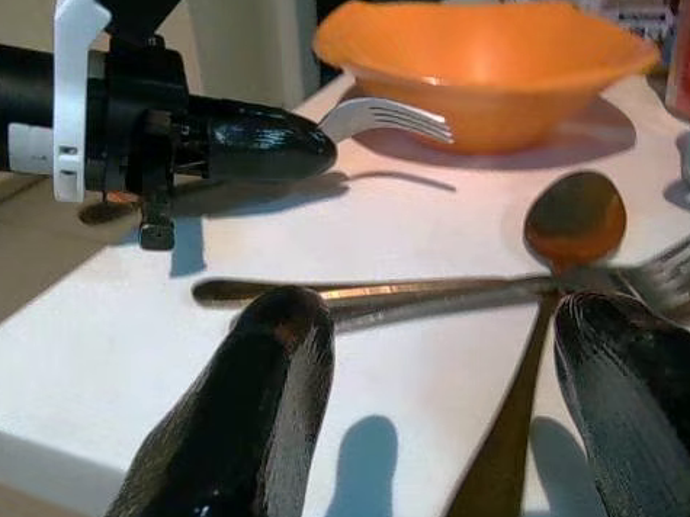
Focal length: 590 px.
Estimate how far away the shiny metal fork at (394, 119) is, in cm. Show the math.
Actual size ≈ 5.6 cm
Opposite edges: (323, 119), (445, 120)
Size in the image = √((445 - 323)² + (120 - 119)²) = 122 px
Distance from the camera = focal length × actual size / size in the image = 590 × 5.6 / 122 = 27.1 cm
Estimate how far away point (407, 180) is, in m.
0.30
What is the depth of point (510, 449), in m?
0.16
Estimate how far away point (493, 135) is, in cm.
30.2
